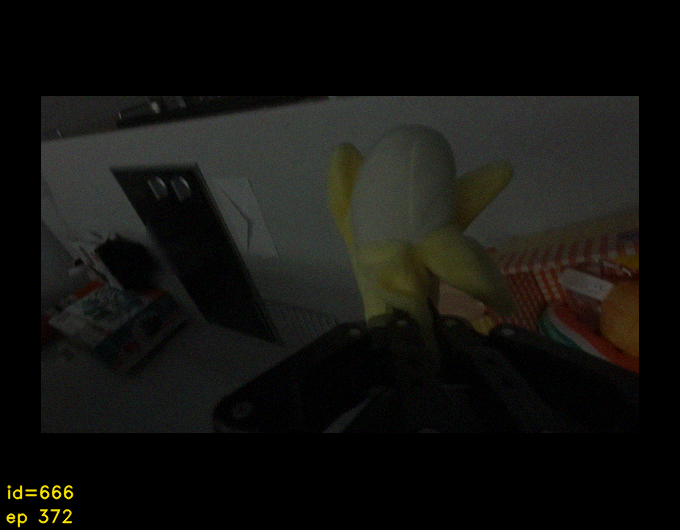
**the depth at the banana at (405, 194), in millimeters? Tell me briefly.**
Approximately 143 mm.

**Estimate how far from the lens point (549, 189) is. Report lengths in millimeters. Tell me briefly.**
About 354 mm.

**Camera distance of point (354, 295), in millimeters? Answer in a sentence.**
I'd estimate 624 mm.

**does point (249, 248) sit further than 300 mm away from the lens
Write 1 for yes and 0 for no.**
1

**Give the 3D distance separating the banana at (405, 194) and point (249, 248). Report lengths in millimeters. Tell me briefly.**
Roughly 587 mm in a straight line.

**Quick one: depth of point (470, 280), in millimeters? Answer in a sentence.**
It's about 137 mm away.

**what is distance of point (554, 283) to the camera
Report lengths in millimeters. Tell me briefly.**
Roughly 385 mm.

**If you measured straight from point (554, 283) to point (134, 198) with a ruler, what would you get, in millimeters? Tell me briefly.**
844 mm or so.

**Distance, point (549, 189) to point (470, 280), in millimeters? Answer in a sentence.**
I get 284 mm.

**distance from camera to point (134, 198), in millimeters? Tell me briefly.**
Approximately 794 mm.

